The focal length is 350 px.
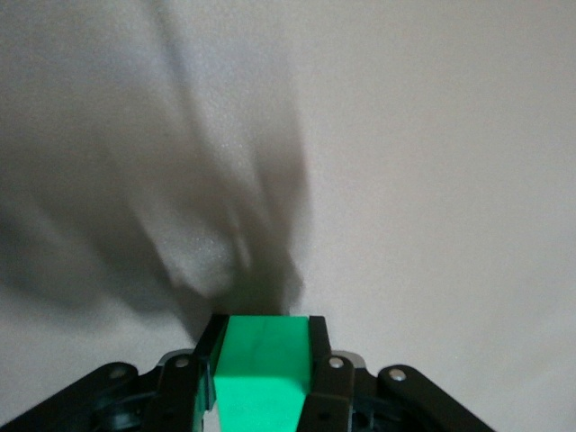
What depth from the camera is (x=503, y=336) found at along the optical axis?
10.18 inches

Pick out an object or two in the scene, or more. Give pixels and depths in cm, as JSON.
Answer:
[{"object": "green cube", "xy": [264, 373], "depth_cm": 12.2}]

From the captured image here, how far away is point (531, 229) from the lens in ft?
0.680

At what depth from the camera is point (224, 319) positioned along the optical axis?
6.18 inches

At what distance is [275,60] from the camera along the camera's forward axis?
11.6 cm

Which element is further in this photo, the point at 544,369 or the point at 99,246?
the point at 544,369

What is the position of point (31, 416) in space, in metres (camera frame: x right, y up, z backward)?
(-0.068, -0.051, -0.091)

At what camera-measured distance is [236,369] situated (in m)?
0.123

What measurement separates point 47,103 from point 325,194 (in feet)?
0.331

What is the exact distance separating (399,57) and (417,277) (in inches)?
4.61

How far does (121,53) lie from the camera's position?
101 millimetres

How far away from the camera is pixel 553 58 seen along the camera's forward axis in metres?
0.153

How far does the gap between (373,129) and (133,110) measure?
0.290ft

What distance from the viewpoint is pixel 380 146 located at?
14.6cm

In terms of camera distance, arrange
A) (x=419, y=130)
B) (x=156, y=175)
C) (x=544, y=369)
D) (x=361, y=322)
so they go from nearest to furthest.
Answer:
(x=156, y=175) → (x=419, y=130) → (x=361, y=322) → (x=544, y=369)

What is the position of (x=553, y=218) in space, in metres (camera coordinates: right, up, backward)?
(0.158, 0.001, -0.209)

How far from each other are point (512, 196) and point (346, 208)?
0.101 meters

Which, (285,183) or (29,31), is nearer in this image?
(29,31)
